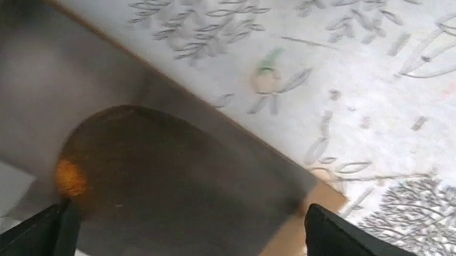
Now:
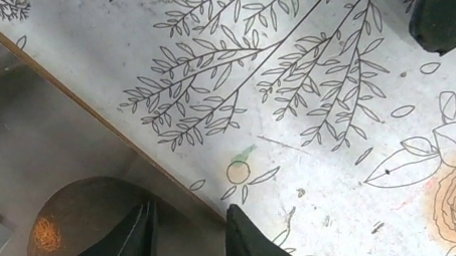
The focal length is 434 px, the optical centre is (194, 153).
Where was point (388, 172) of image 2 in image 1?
[427, 59]
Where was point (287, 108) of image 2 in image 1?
[312, 1]
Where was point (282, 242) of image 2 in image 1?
[321, 152]
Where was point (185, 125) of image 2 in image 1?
[204, 36]
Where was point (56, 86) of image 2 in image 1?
[58, 9]
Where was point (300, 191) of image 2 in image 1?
[334, 93]
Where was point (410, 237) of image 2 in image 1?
[455, 129]
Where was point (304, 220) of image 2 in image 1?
[341, 125]
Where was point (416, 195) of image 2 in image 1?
out of view
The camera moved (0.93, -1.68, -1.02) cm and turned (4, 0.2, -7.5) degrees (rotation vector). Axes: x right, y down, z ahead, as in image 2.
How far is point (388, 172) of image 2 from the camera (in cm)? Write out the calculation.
In image 1: (427, 59)
Lens distortion: small
Without the rotation = (427, 59) rotated by (-4, -0.2, 7.5) degrees = (431, 121)
Parallax in y = 121 - 172 = -51 px
Pixels from centre = 121 - 153 = -32 px
Depth = (focal length * move down - pixels from centre * move ahead) / parallax = (434 * (-1.68) - (-32) * (-1.02)) / (-51) = (-729.12 - 32.64) / (-51) = -761.76 / (-51) = 14.9 cm
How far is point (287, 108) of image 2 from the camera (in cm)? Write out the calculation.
In image 1: (312, 1)
Lens distortion: small
Without the rotation = (312, 1) rotated by (-4, -0.2, 7.5) degrees = (324, 50)
Parallax in y = 50 - 108 = -58 px
Pixels from centre = 50 - 153 = -103 px
Depth = (focal length * move down - pixels from centre * move ahead) / parallax = (434 * (-1.68) - (-103) * (-1.02)) / (-58) = (-729.12 - 105.06) / (-58) = -834.18 / (-58) = 14.4 cm
